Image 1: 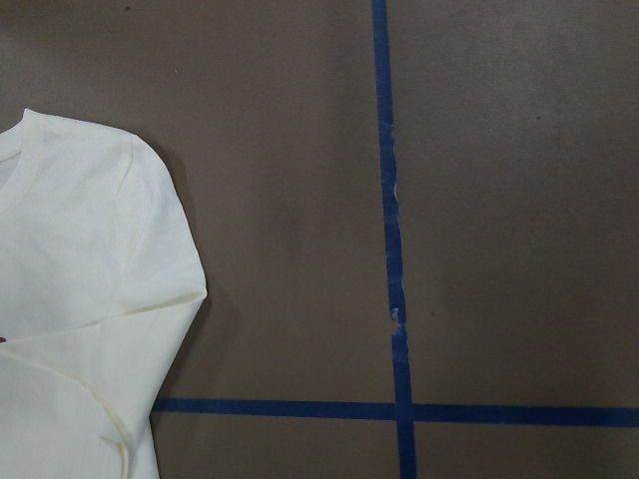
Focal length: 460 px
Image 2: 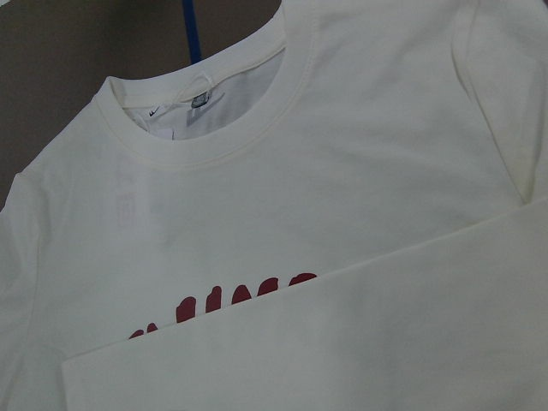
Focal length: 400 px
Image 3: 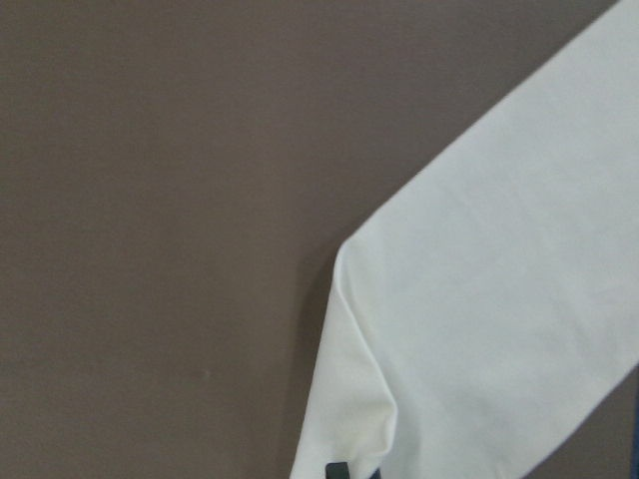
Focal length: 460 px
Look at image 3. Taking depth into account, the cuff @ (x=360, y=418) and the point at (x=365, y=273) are 5.3 centimetres apart.
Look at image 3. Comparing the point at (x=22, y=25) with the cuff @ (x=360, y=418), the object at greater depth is the cuff @ (x=360, y=418).
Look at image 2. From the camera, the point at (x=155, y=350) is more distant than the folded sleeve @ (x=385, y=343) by 5.8 centimetres.
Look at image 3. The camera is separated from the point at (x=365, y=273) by 17.4 centimetres.
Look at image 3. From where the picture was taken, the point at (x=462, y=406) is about 18.9 centimetres away.
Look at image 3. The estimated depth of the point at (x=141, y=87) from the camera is 15.0 centimetres.
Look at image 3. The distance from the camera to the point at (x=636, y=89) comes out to 19.7 centimetres.
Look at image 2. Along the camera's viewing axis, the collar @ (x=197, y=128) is 31.4 centimetres out.
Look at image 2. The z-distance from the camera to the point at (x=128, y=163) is 33.3 centimetres.
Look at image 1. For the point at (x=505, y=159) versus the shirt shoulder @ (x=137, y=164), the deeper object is the shirt shoulder @ (x=137, y=164).
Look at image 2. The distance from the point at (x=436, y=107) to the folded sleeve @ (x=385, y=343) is 15.0 centimetres.
